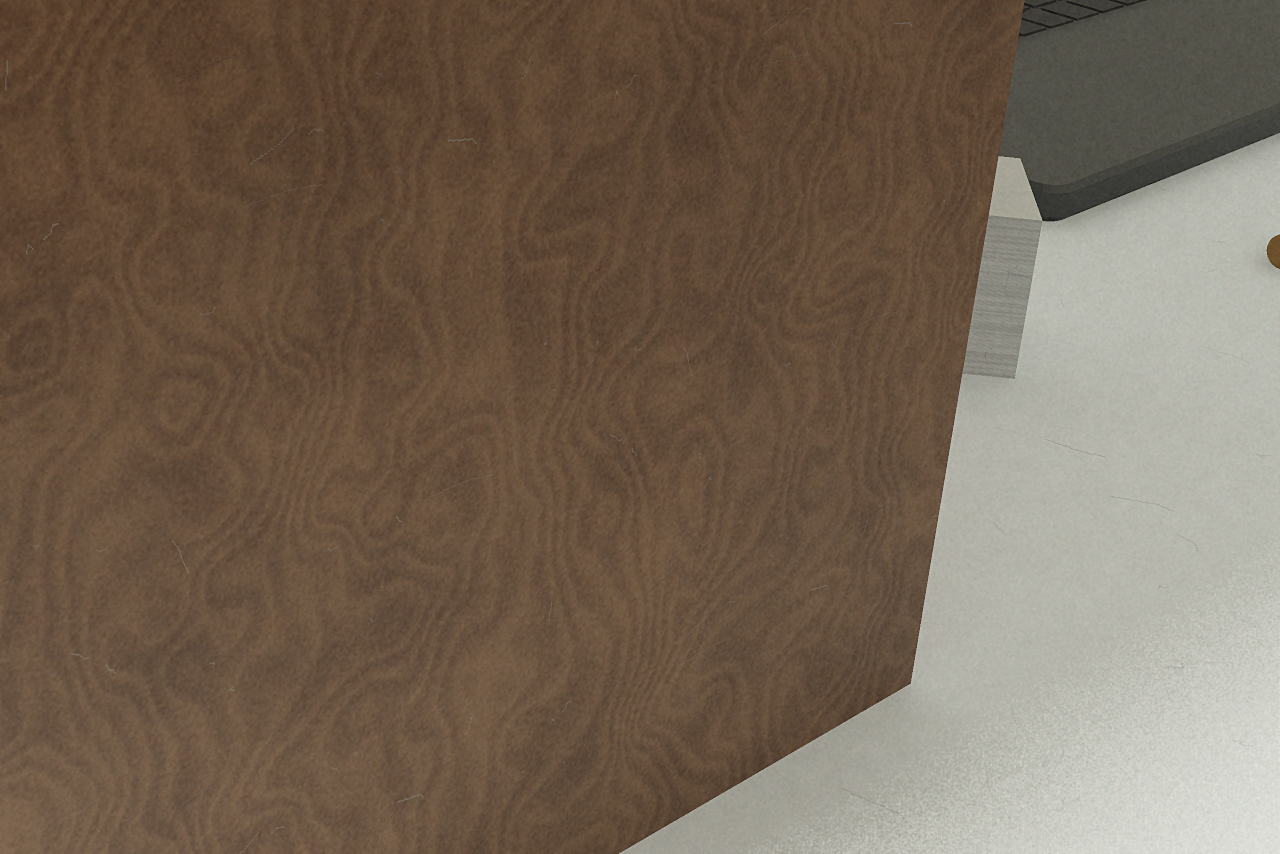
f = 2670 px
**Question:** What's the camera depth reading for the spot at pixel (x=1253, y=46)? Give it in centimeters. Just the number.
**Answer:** 99.5

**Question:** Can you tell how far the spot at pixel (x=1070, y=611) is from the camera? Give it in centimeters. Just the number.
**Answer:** 59.2

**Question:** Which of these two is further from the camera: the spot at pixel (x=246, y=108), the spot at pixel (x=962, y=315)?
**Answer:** spot at pixel (x=962, y=315)

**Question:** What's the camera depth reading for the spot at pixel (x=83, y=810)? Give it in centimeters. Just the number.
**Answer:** 37.0

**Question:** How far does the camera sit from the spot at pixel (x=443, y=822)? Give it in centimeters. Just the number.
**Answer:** 44.0

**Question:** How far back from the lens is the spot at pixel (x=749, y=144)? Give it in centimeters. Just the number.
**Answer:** 44.1

